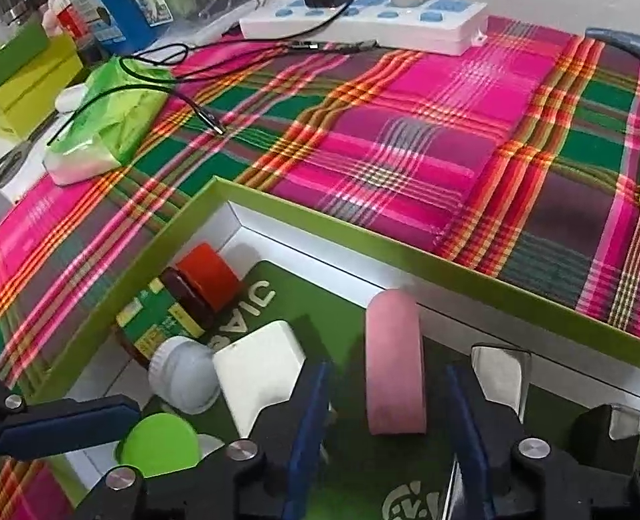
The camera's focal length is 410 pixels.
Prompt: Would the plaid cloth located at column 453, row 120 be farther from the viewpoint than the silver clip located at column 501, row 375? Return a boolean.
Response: true

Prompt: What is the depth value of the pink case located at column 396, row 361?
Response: Estimated at 4.9 in.

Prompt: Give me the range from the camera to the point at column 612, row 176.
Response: The camera is 6.7 in from the point at column 612, row 176.

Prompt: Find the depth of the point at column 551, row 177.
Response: 6.9 in, roughly.

